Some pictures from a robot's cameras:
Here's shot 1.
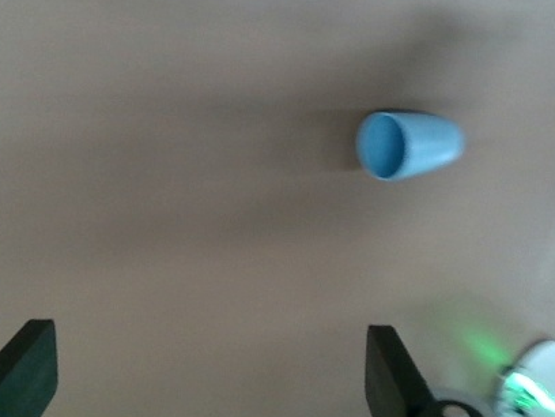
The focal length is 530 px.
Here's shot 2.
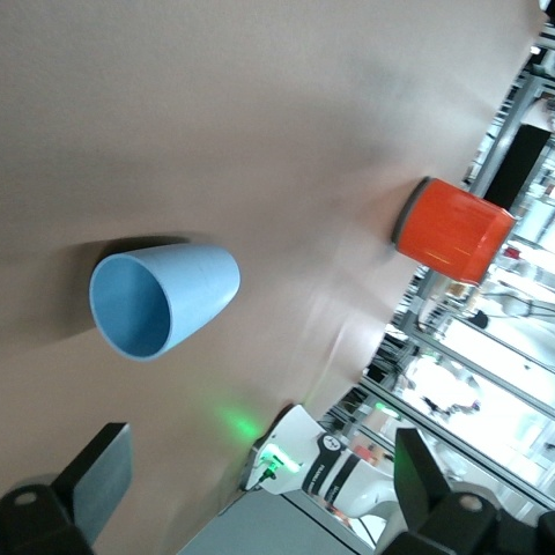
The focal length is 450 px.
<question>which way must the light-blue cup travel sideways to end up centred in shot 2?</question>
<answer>Right.</answer>
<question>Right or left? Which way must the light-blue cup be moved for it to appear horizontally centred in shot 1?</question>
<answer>Left.</answer>
